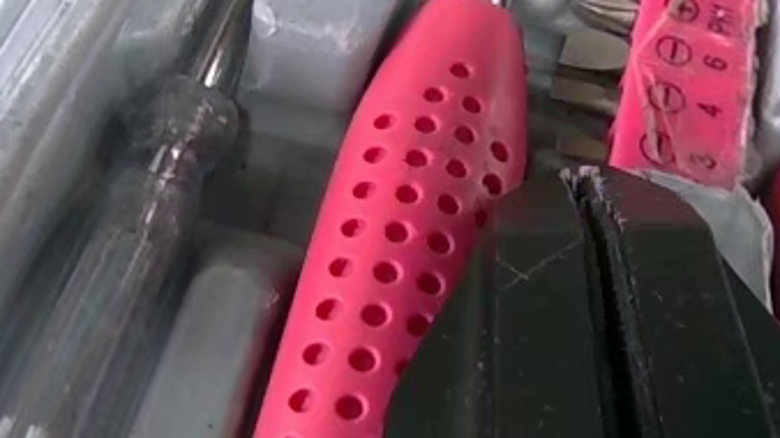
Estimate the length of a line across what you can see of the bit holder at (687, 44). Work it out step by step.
Physical span ≈ 1.7 cm
Edges: (632, 35), (754, 55)
Span in the image = sqrt((754 - 632)^2 + (55 - 35)^2) = 124 px
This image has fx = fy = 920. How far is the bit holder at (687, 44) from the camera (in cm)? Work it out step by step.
Distance = focal length * physical span / span in the image = 920 * 1.7 / 124 = 12.6 cm
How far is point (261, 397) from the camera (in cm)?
8.9
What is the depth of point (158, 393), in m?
0.086
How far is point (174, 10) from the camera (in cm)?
10.9
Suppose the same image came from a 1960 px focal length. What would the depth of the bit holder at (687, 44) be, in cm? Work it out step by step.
Distance = focal length * physical span / span in the image = 1960 * 1.7 / 124 = 26.9 cm
